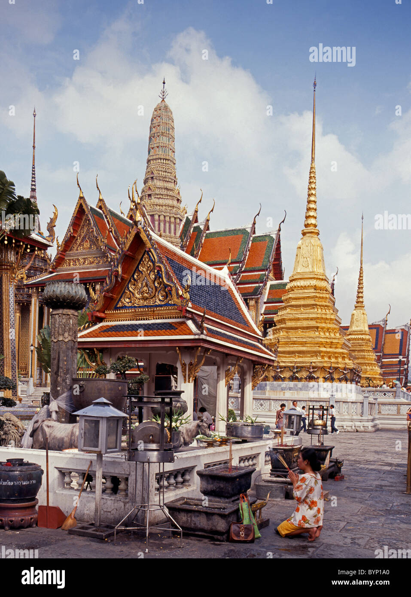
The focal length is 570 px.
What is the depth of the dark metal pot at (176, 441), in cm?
840.6
